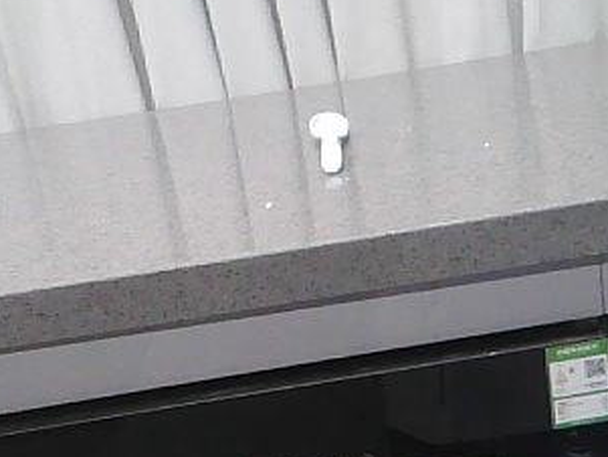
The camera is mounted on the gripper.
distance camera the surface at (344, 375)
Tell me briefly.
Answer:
69 centimeters.
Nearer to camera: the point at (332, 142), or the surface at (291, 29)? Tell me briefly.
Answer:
The point at (332, 142).
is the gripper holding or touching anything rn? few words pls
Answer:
no, no gripper in view
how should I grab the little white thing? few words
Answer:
pinch across the narrow stem, gently
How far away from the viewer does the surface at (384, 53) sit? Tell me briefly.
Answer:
Its depth is about 126 centimeters.
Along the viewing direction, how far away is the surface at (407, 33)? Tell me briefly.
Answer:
It's about 127 centimeters away.
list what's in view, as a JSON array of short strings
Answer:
["speckled grey countertop", "small white object with a round head and short stem", "pale pleated backdrop", "grey strip under the counter edge", "glossy black front", "green and white label with QR code"]
